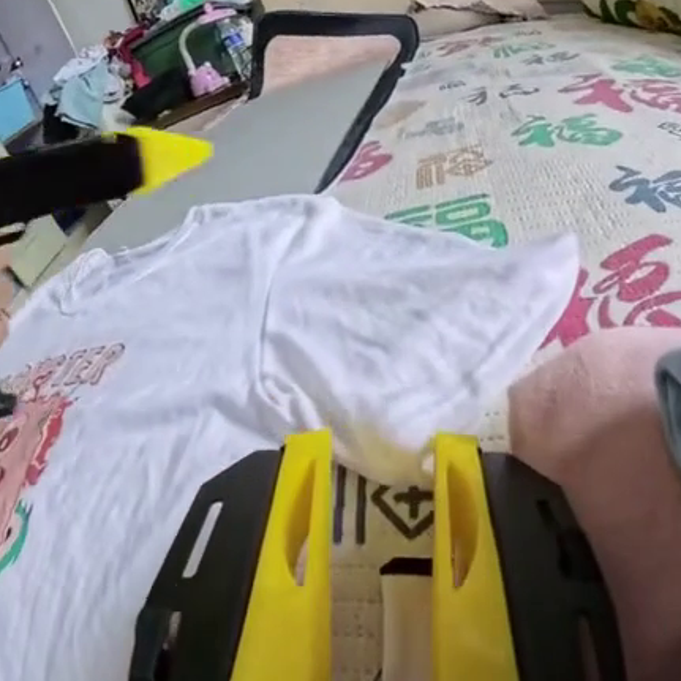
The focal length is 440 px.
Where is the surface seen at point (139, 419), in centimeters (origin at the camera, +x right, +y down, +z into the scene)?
(-12.6, 4.4, 26.1)

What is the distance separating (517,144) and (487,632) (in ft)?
1.55

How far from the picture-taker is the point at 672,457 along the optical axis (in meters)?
0.10

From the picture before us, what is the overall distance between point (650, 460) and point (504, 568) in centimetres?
6.2

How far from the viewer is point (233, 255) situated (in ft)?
1.24

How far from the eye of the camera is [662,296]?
0.722 ft

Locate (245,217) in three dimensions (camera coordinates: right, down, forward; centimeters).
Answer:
(-9.2, -12.1, 42.9)

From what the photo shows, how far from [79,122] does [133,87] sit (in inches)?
10.90

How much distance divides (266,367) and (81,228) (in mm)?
2867

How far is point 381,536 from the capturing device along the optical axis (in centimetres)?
17.5

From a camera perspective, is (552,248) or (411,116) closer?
(552,248)

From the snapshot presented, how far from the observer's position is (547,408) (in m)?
0.13

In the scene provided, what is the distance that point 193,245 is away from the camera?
43.4 centimetres

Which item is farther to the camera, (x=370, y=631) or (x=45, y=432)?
(x=45, y=432)

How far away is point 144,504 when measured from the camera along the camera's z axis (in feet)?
0.68

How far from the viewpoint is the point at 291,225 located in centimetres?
38.2

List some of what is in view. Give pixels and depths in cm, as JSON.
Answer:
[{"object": "shirt", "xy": [144, 372], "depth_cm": 30.3}]

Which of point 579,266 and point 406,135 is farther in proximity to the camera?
point 406,135
